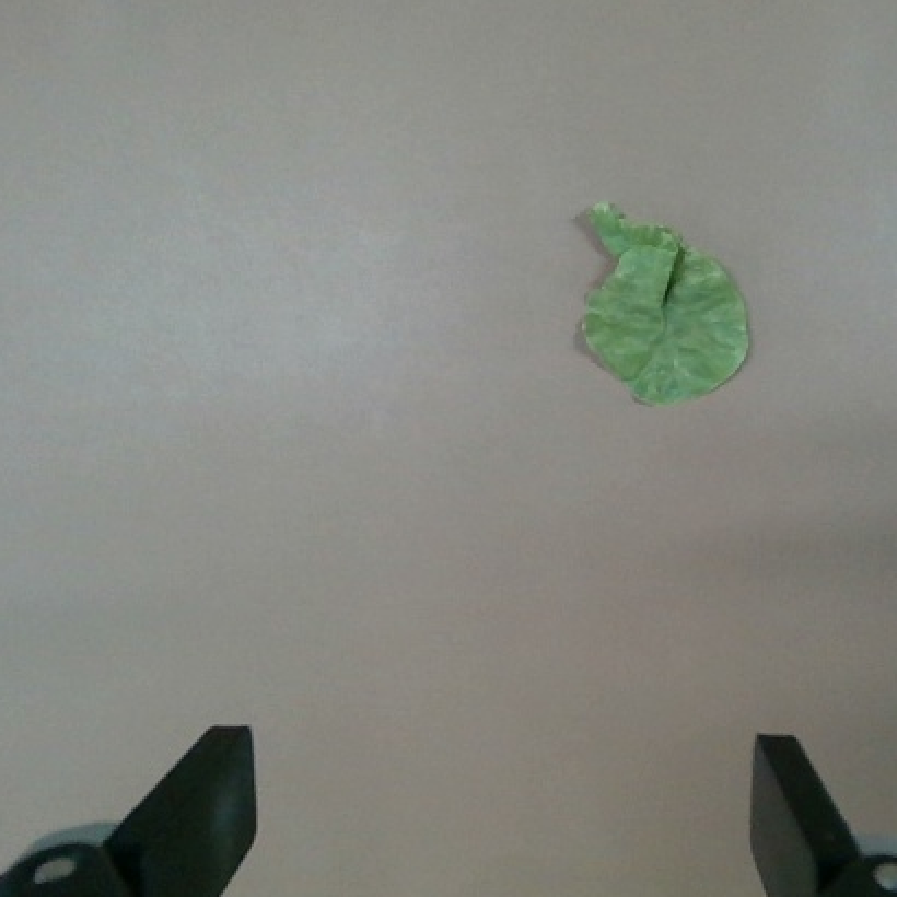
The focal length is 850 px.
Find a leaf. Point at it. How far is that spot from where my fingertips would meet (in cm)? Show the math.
Where the fingertips would meet: pixel (505, 776), depth ≈ 16.4 cm
Leaf: pixel (666, 320), depth ≈ 59.9 cm
Forward = object depth − fingertip depth = 59.9 − 16.4 = 43.5 cm
Right of the fingertips ≈ 8.6 cm
Down from the fingertips ≈ -15.8 cm
Straight-line distance = √(forward² + right² + down²) = √(43.5² + 8.6² + (-15.8)²) = 47.1 cm
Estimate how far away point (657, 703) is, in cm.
64.3
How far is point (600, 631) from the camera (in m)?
0.637
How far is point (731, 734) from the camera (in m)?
0.644
